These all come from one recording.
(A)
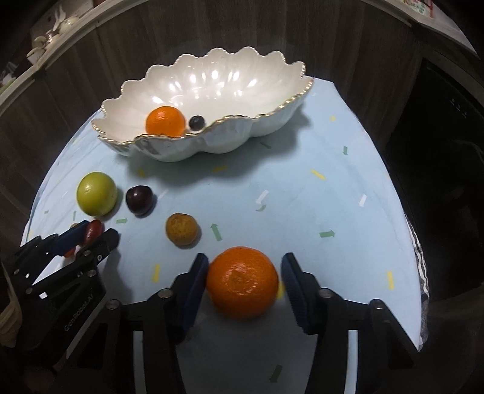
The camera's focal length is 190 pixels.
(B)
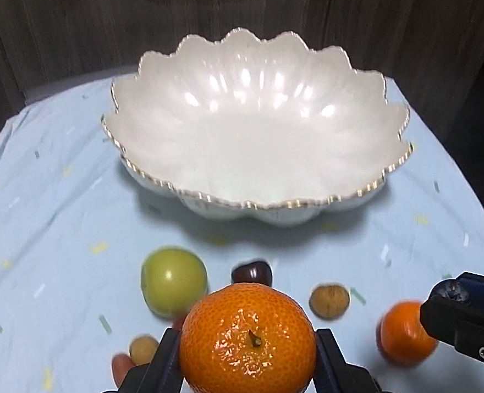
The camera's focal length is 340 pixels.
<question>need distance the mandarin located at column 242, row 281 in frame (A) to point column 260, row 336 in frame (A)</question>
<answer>5 cm</answer>
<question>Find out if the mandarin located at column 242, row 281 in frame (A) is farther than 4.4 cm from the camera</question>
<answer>yes</answer>
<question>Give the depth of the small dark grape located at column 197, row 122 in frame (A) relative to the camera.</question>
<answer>21 cm</answer>
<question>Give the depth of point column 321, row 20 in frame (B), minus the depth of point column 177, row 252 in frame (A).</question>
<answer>43 cm</answer>
